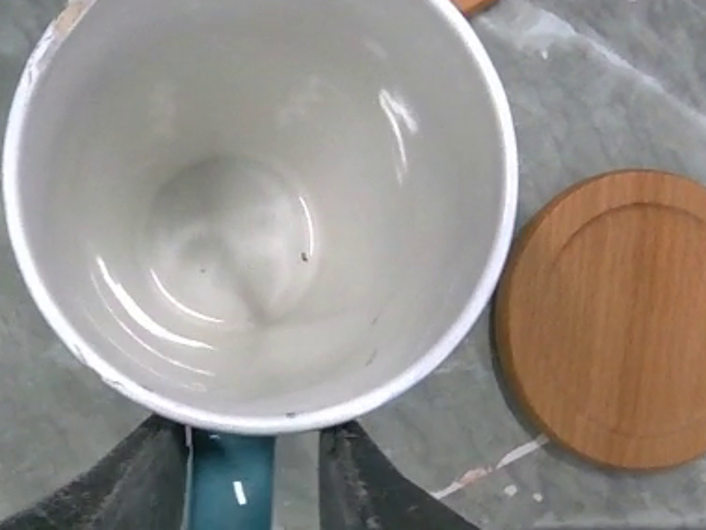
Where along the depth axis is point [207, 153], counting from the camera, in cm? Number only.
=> 16.1
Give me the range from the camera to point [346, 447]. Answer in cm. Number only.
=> 11.6
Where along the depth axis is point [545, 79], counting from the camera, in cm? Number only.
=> 25.3
